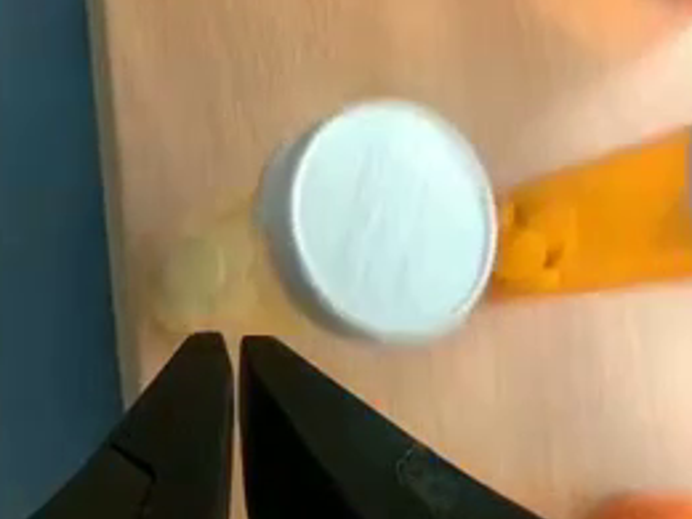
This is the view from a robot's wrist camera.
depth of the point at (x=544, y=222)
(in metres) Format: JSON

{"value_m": 0.17}

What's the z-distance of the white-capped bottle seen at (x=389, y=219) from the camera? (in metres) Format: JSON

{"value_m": 0.11}

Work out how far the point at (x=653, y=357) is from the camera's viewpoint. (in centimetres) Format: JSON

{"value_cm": 21}

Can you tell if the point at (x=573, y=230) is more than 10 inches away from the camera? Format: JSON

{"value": false}

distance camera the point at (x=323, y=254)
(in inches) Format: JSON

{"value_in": 4}

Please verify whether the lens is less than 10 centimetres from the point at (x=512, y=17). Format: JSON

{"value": false}

